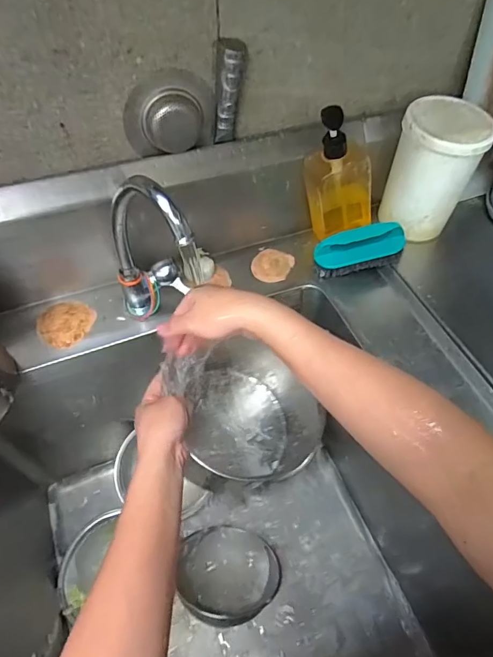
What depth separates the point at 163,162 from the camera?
1.722 ft

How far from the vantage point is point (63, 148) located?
486mm

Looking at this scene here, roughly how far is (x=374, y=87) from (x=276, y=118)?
6.08 inches

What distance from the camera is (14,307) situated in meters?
0.595

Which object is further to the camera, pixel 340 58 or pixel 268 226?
pixel 268 226

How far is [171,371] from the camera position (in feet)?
1.563

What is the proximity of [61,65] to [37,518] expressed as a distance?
644mm

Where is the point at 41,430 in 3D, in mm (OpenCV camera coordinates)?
(-314, 157, 670)

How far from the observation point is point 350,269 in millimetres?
624

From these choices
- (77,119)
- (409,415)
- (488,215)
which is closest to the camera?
(409,415)

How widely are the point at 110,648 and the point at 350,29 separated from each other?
0.658 metres

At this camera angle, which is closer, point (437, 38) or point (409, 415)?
point (409, 415)

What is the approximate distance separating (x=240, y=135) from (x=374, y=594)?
0.730 metres

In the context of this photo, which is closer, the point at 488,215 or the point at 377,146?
the point at 377,146

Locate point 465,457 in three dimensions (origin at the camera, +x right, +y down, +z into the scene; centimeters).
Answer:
(14.7, 8.6, 27.7)

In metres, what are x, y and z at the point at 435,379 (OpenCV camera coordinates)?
(0.244, 0.066, 0.535)

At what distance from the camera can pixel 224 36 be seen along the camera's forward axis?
45.7 cm

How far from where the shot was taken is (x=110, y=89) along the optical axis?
46.0 centimetres

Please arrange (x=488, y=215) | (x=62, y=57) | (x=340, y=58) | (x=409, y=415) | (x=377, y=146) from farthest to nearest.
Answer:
(x=488, y=215), (x=377, y=146), (x=340, y=58), (x=62, y=57), (x=409, y=415)

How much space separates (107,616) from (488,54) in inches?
29.78

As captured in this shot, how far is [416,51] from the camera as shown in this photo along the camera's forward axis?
0.563m

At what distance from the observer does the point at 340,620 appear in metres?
0.663

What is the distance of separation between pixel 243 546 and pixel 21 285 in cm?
54.0
